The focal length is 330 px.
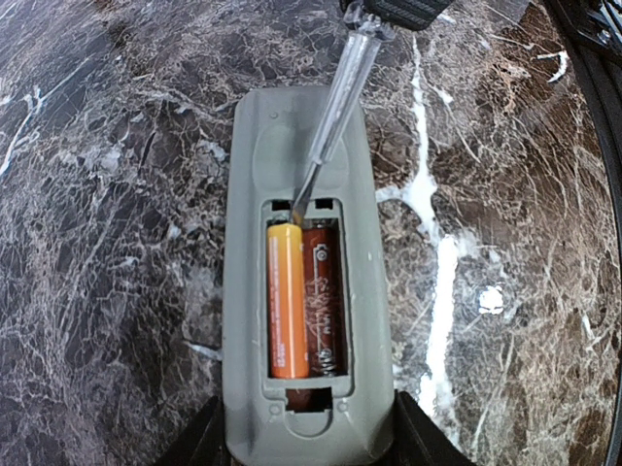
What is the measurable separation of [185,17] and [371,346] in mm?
205

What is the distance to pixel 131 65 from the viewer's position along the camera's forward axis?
15.4 centimetres

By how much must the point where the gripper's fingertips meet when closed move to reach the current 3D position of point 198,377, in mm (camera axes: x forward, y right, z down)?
(8, -37, -6)

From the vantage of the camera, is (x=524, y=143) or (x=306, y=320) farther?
(x=524, y=143)

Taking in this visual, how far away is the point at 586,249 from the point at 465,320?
7.5cm

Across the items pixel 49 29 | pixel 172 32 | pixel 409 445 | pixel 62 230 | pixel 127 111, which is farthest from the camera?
pixel 49 29

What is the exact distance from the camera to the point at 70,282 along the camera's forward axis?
4.39 inches

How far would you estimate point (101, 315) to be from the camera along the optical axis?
0.352ft

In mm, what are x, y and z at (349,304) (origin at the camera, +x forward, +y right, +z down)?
(88, 13, 19)

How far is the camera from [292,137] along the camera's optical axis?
4.17 inches

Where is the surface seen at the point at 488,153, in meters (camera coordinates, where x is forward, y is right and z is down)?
(0.128, 0.082, -0.035)

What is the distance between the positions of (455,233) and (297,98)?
0.08m

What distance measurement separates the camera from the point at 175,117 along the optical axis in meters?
0.14

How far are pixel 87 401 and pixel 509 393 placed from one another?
0.15 metres

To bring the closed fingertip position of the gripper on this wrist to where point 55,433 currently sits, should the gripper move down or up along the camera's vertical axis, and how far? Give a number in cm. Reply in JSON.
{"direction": "down", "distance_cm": 2.5}

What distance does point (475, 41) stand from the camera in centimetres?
15.7

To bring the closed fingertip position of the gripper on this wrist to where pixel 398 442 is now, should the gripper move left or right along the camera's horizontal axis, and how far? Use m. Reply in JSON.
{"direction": "right", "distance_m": 0.025}

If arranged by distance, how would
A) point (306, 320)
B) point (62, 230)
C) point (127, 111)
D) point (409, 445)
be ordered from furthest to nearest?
point (127, 111)
point (62, 230)
point (306, 320)
point (409, 445)

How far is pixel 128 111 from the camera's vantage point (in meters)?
0.14

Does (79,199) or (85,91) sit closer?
(79,199)

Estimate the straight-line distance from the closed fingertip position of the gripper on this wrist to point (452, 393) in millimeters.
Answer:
48

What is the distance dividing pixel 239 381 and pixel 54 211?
11.6cm

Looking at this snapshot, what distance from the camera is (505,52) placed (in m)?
0.15

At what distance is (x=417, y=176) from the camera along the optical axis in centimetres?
12.5

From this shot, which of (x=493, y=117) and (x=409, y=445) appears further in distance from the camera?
(x=493, y=117)

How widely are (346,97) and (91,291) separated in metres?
0.11

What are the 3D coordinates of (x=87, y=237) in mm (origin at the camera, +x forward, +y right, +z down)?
(118, -89, 1)
